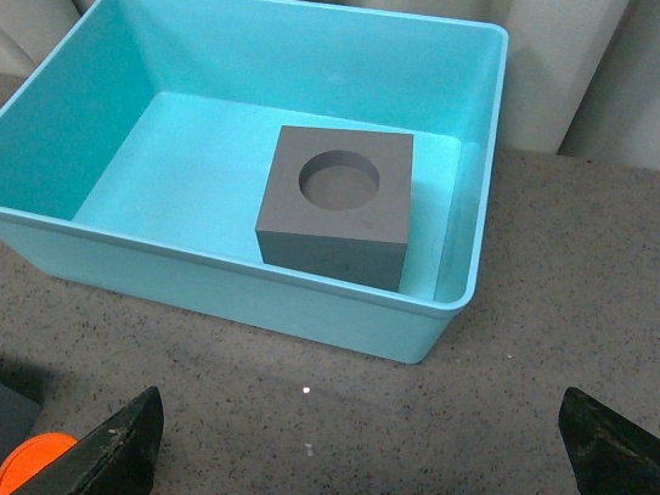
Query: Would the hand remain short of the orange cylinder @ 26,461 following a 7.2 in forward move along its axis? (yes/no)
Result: no
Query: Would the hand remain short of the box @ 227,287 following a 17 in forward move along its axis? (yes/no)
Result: no
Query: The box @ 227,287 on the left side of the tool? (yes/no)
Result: yes
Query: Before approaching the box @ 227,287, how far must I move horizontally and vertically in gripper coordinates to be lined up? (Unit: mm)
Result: left by 59; down by 73
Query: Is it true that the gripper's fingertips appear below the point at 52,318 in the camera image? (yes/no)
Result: yes
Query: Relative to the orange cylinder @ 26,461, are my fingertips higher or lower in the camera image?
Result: higher
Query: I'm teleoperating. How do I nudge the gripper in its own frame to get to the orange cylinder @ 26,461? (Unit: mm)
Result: left by 144; down by 115; forward by 81
